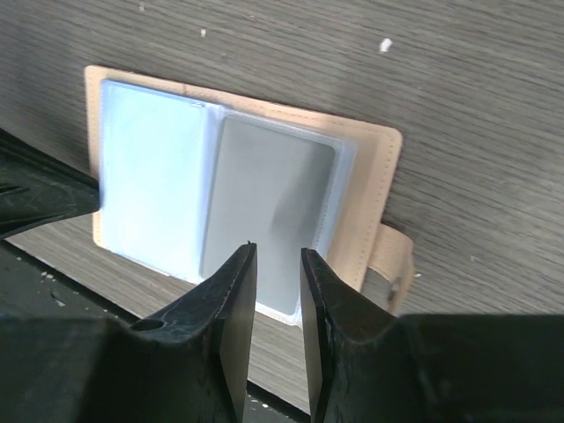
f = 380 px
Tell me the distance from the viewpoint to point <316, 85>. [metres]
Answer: 0.159 metres
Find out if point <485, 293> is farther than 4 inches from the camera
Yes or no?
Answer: yes
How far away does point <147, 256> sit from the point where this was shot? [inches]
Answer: 8.2 inches
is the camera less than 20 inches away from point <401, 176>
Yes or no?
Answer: yes
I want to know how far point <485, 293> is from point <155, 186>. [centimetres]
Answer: 16.1 centimetres
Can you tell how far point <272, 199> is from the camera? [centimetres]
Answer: 17.5 centimetres
